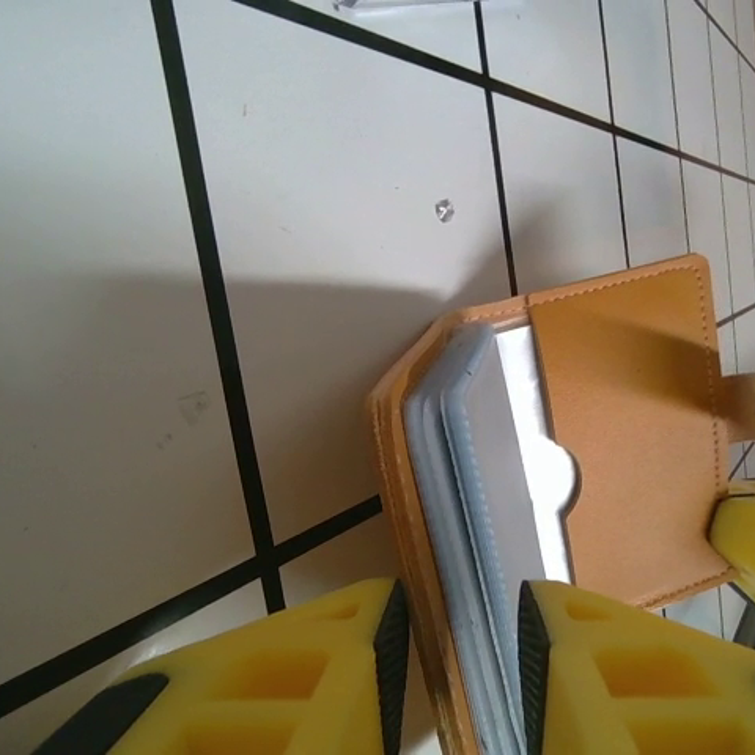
Align with the card holder at column 631, row 425: left or right?
Answer: right
Robot self-check: advance 15 centimeters in gripper direction; still short of the card holder at column 631, row 425? (Y/N)
Answer: N.
